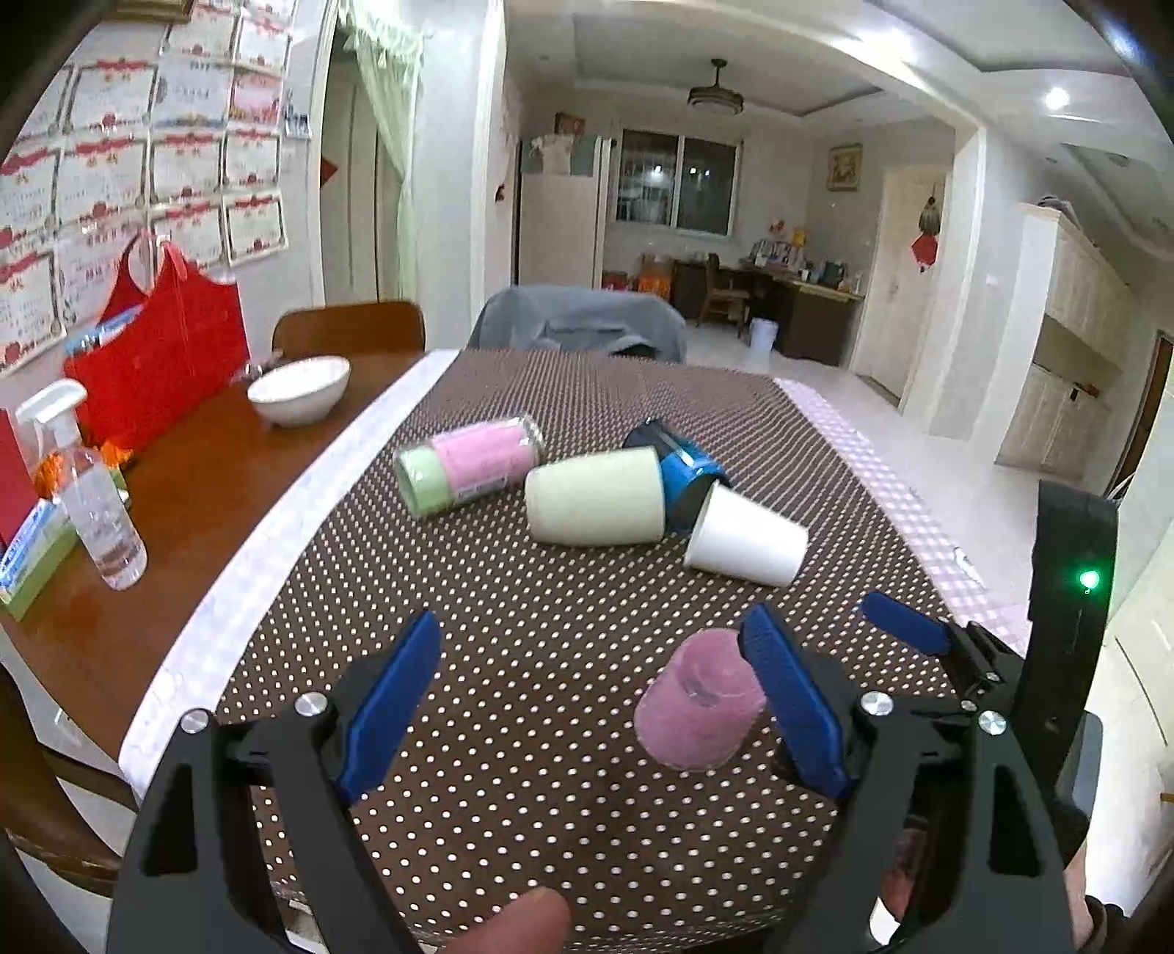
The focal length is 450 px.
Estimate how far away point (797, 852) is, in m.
0.168
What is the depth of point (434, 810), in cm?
18.6
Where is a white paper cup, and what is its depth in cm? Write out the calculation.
Pixel: (739, 538)
Opposite edges: (736, 577), (762, 506)
Apparent size = √((762 − 736)² + (577 − 506)²) = 76 px
Physical size ≈ 5.9 cm
Distance from the camera = focal length × physical size / apparent size = 450 × 5.9 / 76 = 34.9 cm
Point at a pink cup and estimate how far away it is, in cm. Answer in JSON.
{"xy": [703, 704], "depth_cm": 19.3}
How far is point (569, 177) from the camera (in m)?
3.050
